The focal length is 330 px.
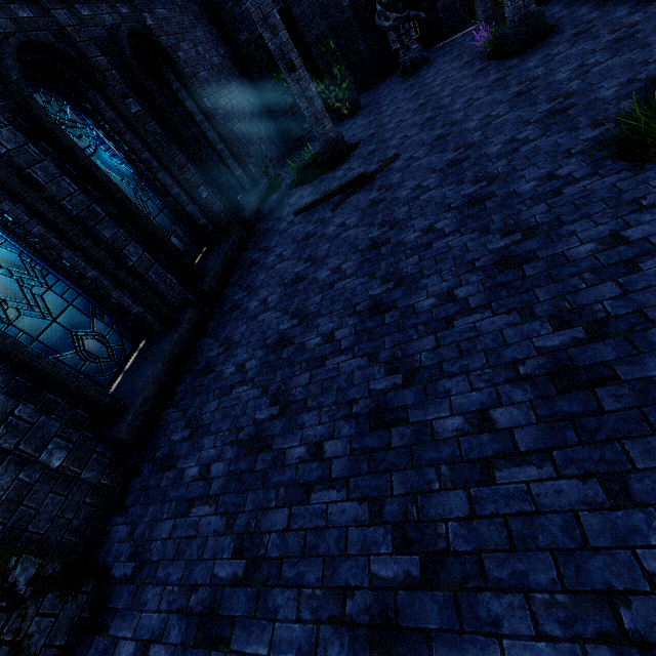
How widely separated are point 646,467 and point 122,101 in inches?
336

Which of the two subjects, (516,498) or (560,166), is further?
(560,166)

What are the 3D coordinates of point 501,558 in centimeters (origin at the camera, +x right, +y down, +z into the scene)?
(103, 136, 194)

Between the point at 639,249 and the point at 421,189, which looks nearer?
the point at 639,249

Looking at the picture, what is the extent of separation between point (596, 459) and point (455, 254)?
103 inches

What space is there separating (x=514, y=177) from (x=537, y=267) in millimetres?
1910

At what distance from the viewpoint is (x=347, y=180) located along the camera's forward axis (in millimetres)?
7293

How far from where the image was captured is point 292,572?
8.23ft

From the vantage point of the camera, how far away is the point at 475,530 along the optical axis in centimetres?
210

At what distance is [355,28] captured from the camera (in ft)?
42.8

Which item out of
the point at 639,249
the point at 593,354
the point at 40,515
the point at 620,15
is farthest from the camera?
the point at 620,15

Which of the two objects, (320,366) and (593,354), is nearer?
(593,354)

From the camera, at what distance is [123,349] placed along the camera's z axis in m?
5.28

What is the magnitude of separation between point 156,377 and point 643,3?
416 inches

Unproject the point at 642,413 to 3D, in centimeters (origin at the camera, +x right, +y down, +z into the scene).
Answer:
(197, 54, 205)

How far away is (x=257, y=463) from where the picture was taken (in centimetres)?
341

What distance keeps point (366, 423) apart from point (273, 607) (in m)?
1.53

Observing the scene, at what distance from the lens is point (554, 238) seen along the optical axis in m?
3.36

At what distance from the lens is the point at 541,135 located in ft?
15.6

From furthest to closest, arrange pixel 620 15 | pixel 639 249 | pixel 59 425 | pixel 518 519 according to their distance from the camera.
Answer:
pixel 620 15
pixel 59 425
pixel 639 249
pixel 518 519

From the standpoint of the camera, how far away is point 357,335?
394 cm

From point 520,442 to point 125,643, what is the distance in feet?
12.1

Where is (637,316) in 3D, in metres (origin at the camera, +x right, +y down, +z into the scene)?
(2.31, -0.09, 2.45)
